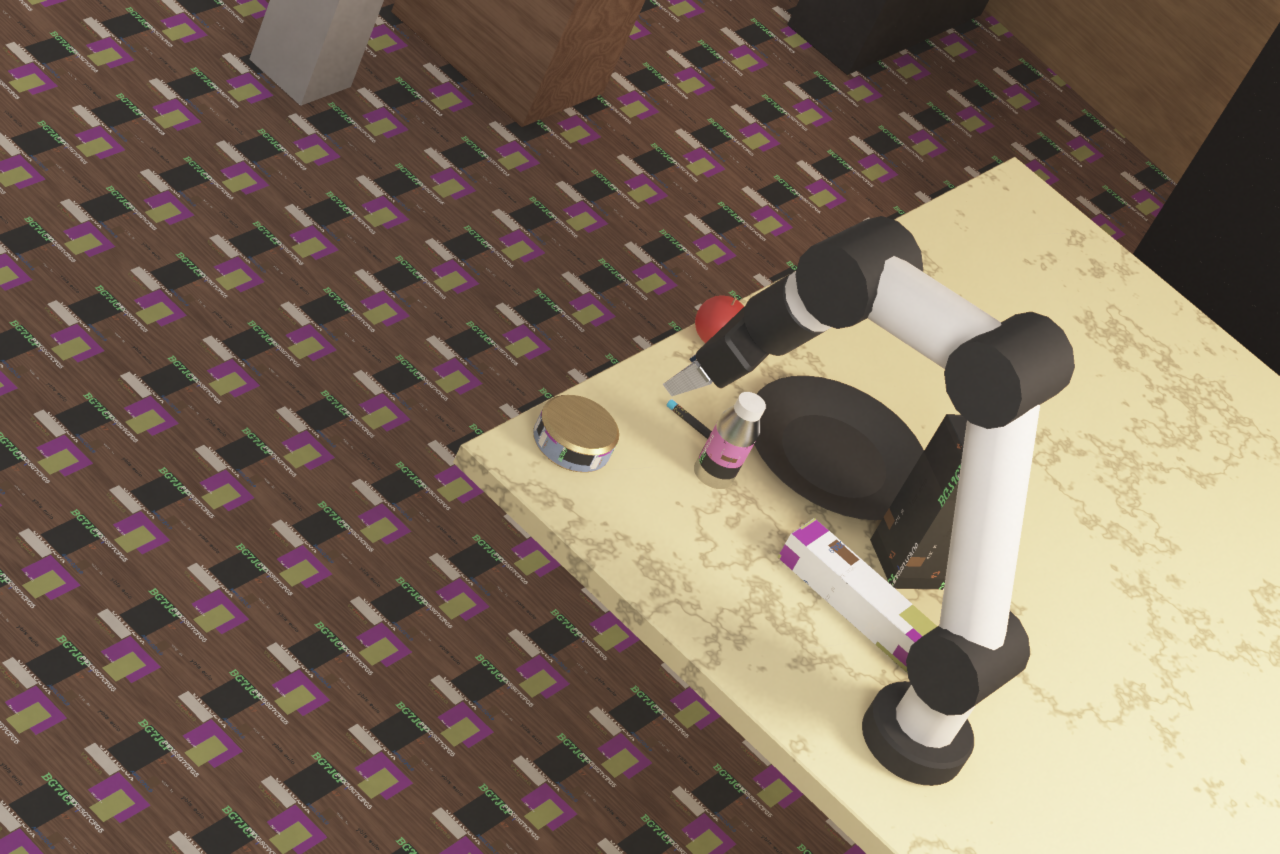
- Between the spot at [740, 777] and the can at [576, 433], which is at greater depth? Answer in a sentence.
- I think the spot at [740, 777].
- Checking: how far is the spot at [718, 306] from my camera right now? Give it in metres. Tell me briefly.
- Roughly 3.23 metres.
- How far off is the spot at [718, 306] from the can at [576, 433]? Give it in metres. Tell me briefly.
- About 0.29 metres, straight-line.
